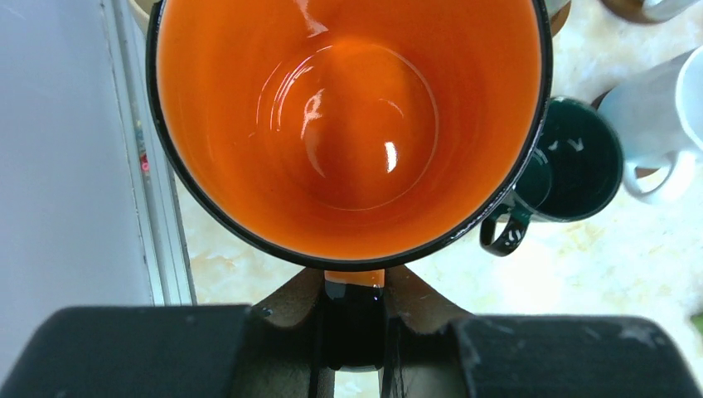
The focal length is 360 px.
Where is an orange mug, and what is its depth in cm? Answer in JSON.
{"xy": [347, 112], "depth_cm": 14.3}
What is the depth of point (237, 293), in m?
0.318
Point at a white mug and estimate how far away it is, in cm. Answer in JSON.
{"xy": [650, 108], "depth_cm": 26.9}
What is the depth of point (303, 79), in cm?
14.0
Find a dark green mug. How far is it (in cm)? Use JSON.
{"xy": [567, 186], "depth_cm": 29.6}
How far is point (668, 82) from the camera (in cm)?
25.8
